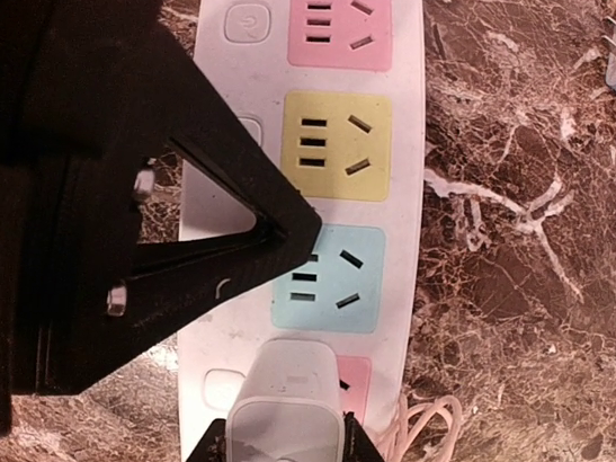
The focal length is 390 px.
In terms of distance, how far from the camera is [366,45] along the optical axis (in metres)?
0.115

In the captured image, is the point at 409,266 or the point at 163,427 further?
the point at 163,427

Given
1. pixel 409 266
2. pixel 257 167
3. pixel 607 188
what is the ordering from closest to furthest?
pixel 257 167 < pixel 409 266 < pixel 607 188

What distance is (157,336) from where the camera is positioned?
7.4 cm

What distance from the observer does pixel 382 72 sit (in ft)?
0.378

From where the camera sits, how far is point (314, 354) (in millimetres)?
109

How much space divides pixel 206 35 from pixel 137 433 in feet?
0.576

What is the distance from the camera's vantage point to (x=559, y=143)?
14.3 centimetres

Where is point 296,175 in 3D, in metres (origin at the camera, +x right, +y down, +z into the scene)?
(-0.003, -0.017, 0.118)

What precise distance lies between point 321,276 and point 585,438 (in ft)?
0.580

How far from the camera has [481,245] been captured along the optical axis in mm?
147

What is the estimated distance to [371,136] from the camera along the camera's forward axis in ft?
0.382

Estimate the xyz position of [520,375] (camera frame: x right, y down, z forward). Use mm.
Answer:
(97, 64, 149)

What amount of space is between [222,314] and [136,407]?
8.3cm

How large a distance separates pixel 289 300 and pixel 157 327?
0.053 metres

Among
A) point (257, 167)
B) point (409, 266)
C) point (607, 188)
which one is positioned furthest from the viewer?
point (607, 188)

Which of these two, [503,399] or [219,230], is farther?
[503,399]

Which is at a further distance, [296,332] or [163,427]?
[163,427]

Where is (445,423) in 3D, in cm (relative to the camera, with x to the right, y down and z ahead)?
(6.3, 8.5, 15.1)

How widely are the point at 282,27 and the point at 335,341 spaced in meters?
0.104

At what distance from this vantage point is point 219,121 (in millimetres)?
66

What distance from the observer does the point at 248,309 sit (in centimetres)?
12.0

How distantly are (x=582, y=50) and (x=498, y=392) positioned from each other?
166mm
